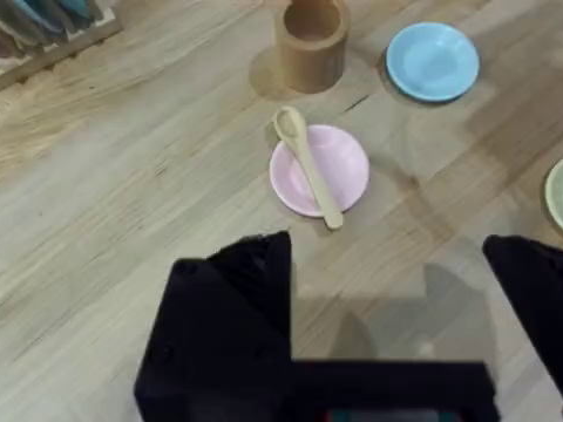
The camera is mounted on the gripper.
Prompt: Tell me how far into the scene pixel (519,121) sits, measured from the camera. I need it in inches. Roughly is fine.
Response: 14 in

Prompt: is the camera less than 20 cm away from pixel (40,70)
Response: no

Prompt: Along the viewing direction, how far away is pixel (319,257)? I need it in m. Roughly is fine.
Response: 0.33 m

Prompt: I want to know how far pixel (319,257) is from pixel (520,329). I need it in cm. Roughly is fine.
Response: 15 cm

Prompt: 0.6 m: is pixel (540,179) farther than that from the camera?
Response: no

